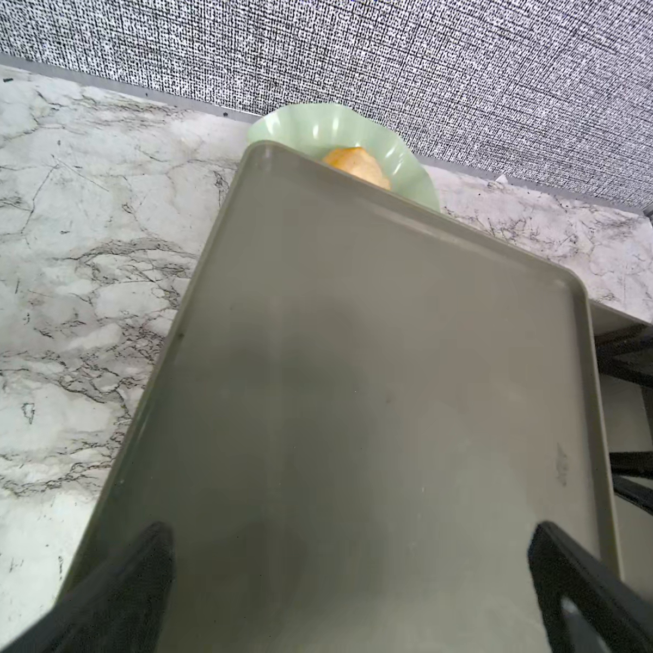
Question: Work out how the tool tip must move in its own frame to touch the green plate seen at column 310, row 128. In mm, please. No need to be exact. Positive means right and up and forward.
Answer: [-36, 94, 405]

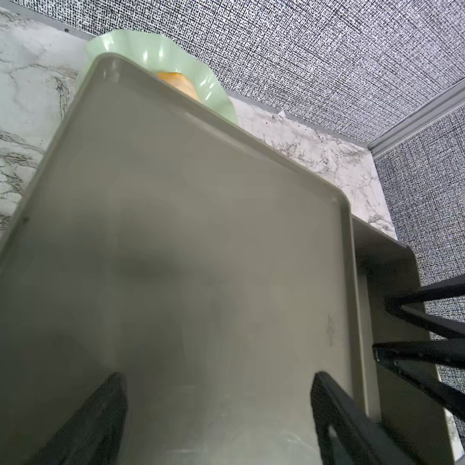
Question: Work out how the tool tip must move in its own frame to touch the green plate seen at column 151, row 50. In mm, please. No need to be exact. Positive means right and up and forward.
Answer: [-88, 141, 379]

